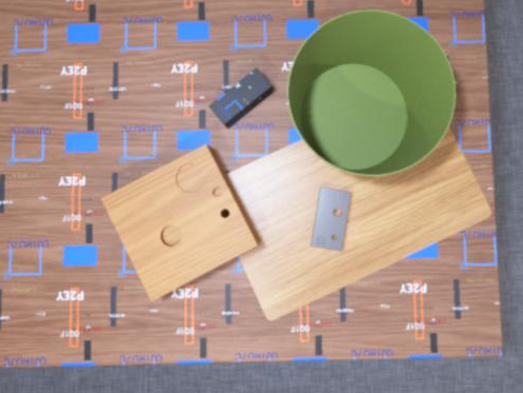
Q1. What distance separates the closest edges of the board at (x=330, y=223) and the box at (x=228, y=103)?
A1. about 159mm

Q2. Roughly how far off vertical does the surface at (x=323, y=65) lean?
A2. about 7°

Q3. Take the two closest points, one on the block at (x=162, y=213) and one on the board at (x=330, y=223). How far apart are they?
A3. about 75mm

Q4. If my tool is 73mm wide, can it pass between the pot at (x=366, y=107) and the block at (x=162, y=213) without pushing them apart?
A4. yes

